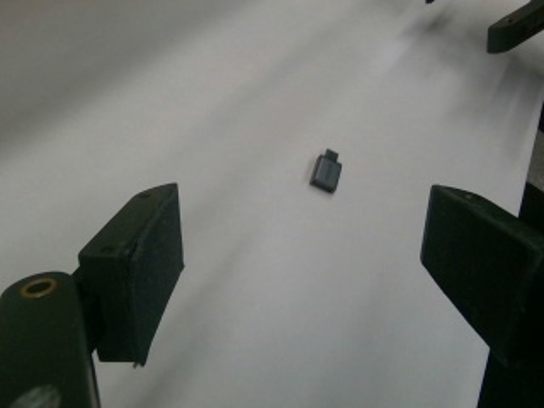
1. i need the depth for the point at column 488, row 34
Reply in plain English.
Judging by eye, the point at column 488, row 34 is 241 mm from the camera.
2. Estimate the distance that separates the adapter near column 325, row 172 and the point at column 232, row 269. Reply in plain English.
From the adapter near column 325, row 172 to the point at column 232, row 269 it is 76 mm.
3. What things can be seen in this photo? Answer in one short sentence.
A small dark grey adapter-like object lies on a pale surface, with black gripper jaws at either side and part of another dark object at the top right.
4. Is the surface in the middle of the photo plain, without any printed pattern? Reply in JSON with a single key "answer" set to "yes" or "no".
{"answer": "yes"}
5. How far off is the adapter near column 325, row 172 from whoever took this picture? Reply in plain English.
The distance between the camera and the adapter near column 325, row 172 comes out to 205 mm.
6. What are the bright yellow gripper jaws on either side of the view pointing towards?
The jaws are black, not yellow.
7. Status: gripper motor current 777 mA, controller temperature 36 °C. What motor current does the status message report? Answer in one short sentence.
The reported gripper motor current is 777 mA.
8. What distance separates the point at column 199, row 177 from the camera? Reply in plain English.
From where the picture was taken, the point at column 199, row 177 is about 185 mm away.
